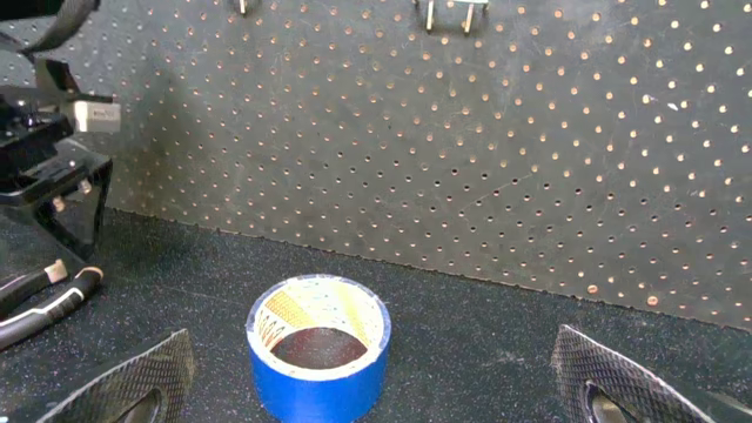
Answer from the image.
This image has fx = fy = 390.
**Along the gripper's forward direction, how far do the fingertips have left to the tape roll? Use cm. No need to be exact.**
15 centimeters.

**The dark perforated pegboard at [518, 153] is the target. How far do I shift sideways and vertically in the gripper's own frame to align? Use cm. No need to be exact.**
11 centimeters right, 3 centimeters down.

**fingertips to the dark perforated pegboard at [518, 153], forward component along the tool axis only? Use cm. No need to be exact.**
23 centimeters.

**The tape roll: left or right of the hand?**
Left.

